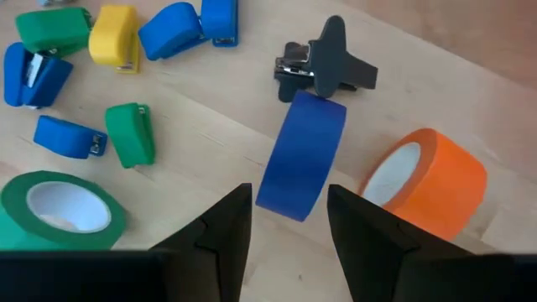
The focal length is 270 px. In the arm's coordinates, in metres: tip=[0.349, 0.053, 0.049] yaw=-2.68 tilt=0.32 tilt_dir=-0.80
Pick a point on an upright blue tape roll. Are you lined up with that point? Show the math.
Upright blue tape roll: pixel (300, 157)
Going straight down, the gripper lands at: (294, 193)
Error right in the picture ≈ 0.003 m
Error up in the picture ≈ 0.015 m
Picture right, in the arm's axes = (cos(yaw), sin(yaw)) = (cos(-2.68), sin(-2.68)) = (-0.895, -0.445)
Picture up, in the arm's axes = (-sin(yaw), cos(yaw)) = (0.445, -0.895)
Move = error right × picture right + error up × picture up = 0.003 × (-0.895, -0.445) + 0.015 × (0.445, -0.895) = (0.004, -0.015) m
Goal = tip + move = (0.349, 0.053) + (0.004, -0.015) = (0.353, 0.038) m
Distance to move = √(0.004² + (-0.015)²) = 0.016 m
Lined up (within 0.02 m)? 0.016 < 0.02, so yes
